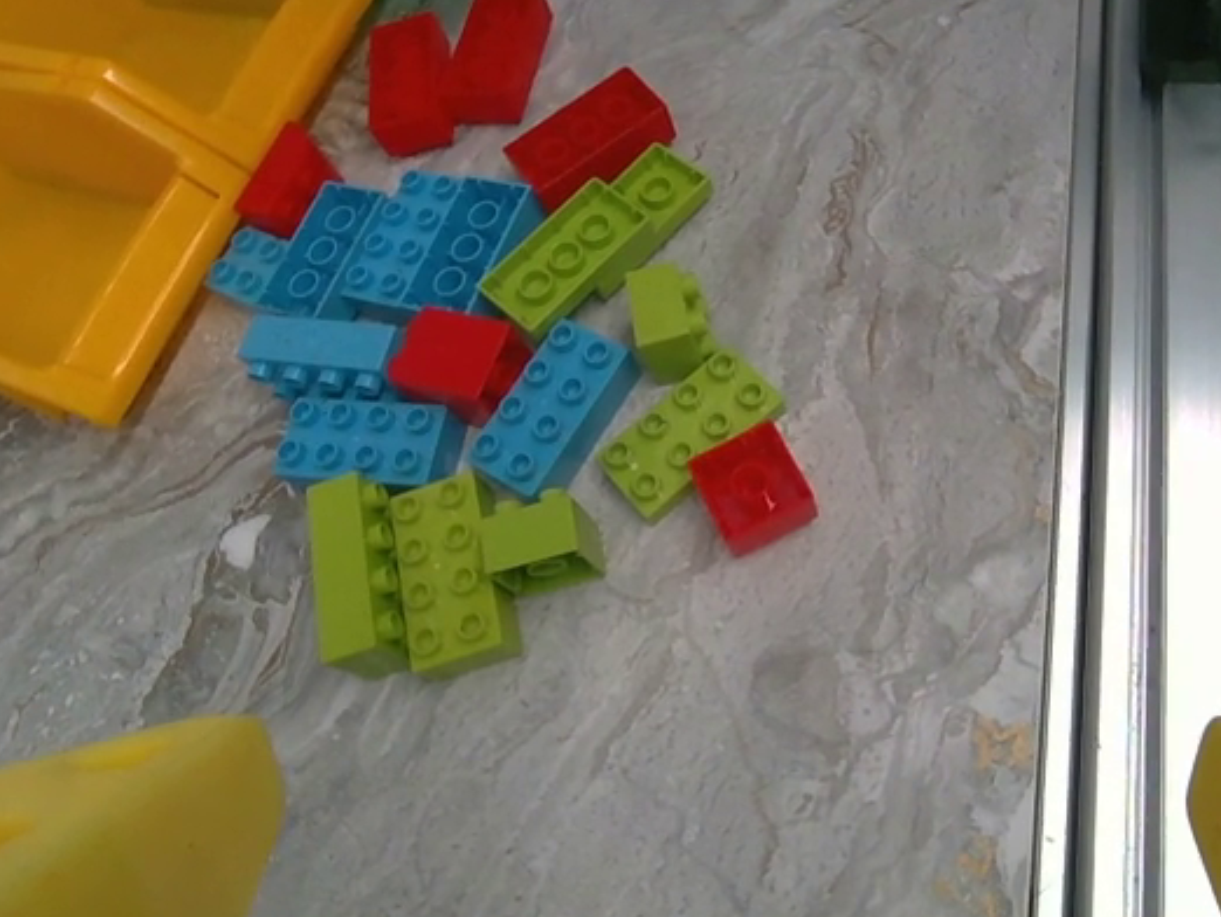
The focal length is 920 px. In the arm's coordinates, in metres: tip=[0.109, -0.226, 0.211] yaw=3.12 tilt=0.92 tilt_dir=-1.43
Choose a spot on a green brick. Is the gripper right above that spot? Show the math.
Green brick: at (723, 398)
Spot straight below the gripper: (873, 836)
Gap right in the picture ≈ -0.041 m
Gap up in the picture ≈ 0.142 m
Picture right, in the arm's axes = (cos(yaw), sin(yaw)) = (cos(3.12), sin(3.12)) = (-1.000, 0.022)
Picture up, in the arm's axes = (-sin(yaw), cos(yaw)) = (-0.022, -1.000)
Move = gap right × picture right + gap up × picture up = -0.041 × (-1.000, 0.022) + 0.142 × (-0.022, -1.000) = (0.038, -0.143) m
New position = tip + move = (0.109, -0.226) + (0.038, -0.143) = (0.147, -0.369) m
Length of the move = √(0.038² + (-0.143)²) = 0.148 m
Lined up (within 0.02 m)? 0.148 ≥ 0.02, so no
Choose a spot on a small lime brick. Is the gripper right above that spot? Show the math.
Small lime brick: at (543, 546)
Spot straight below the gripper: (873, 836)
Gap right in the picture ≈ -0.095 m
Gap up in the picture ≈ 0.084 m
Picture right, in the arm's axes = (cos(yaw), sin(yaw)) = (cos(3.12), sin(3.12)) = (-1.000, 0.022)
Picture up, in the arm's axes = (-sin(yaw), cos(yaw)) = (-0.022, -1.000)
Move = gap right × picture right + gap up × picture up = -0.095 × (-1.000, 0.022) + 0.084 × (-0.022, -1.000) = (0.093, -0.086) m
New position = tip + move = (0.109, -0.226) + (0.093, -0.086) = (0.202, -0.312) m
Length of the move = √(0.093² + (-0.086)²) = 0.127 m
Lined up (within 0.02 m)? 0.127 ≥ 0.02, so no
